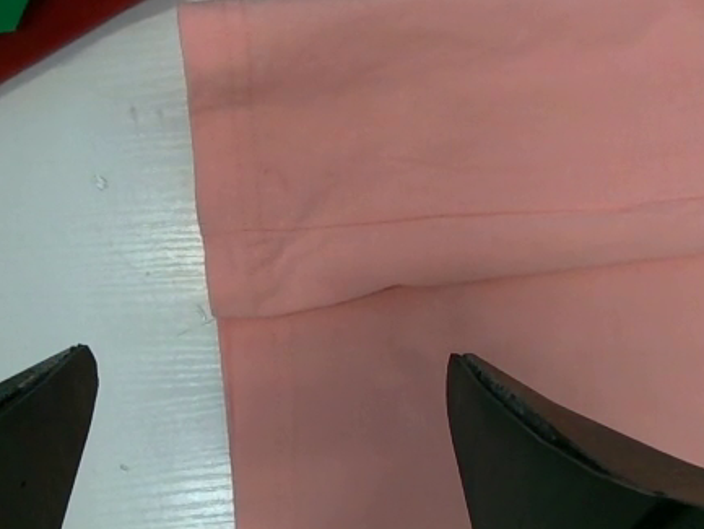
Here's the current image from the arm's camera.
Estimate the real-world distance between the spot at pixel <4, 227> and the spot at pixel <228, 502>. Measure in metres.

approx 0.145 meters

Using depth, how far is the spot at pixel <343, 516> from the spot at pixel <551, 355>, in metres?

It's about 0.104 meters.

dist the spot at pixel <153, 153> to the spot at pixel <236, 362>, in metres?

0.090 meters

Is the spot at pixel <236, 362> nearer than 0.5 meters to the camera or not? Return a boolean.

True

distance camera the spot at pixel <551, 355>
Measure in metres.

The spot at pixel <551, 355> sits about 0.256 meters away.

